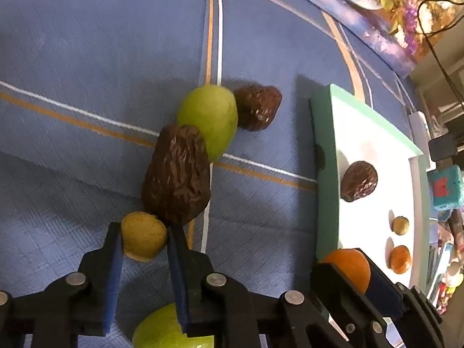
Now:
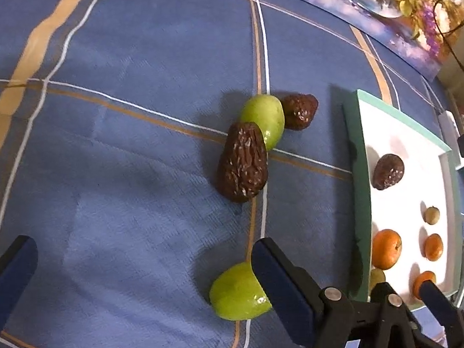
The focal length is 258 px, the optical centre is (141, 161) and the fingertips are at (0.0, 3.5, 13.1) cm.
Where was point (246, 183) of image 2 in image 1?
[178, 207]
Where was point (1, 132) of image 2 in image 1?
out of view
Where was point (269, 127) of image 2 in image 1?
[215, 131]
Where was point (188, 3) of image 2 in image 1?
out of view
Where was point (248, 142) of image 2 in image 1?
[183, 156]
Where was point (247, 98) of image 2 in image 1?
[191, 87]
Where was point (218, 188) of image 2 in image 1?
[143, 207]
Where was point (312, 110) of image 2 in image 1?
[274, 107]
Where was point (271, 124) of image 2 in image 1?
[218, 126]
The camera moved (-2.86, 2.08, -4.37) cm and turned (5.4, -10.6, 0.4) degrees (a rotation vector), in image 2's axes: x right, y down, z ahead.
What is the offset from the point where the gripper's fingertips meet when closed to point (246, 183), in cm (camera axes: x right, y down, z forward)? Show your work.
Same point in image 1: (178, 207)
Lens distortion: small
Without the rotation = (178, 207) rotated by (-5.4, 10.6, -0.4) degrees = (231, 235)
Shift in y = 235 - 183 = 52 px
Pixels from centre = 235 - 161 = 74 px
Depth = (focal length × move down - pixels from centre × move ahead) / shift = (258 × 2.08 - 74 × (-4.37)) / 52 = (536.64 - (-323.38)) / 52 = 860.02 / 52 = 16.5 cm
Right of the camera ≈ 7.1 cm
Down from the camera ≈ 1.5 cm
From the fingertips = (right, down, depth) - fingertips = (7.1, 1.5, 16.5) - (0.0, 3.5, 13.1) = (7.1, -2.0, 3.4) cm
Between the fingers? no
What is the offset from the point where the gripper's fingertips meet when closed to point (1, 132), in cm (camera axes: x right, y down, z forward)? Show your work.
Same point in image 1: out of view, so can't triangulate
Depth ≈ 20.0 cm
Right of the camera ≈ -12.2 cm
Down from the camera ≈ -2.5 cm
From the fingertips = (right, down, depth) - fingertips = (-12.2, -2.5, 20.0) - (0.0, 3.5, 13.1) = (-12.2, -6.0, 6.9) cm
Between the fingers? no
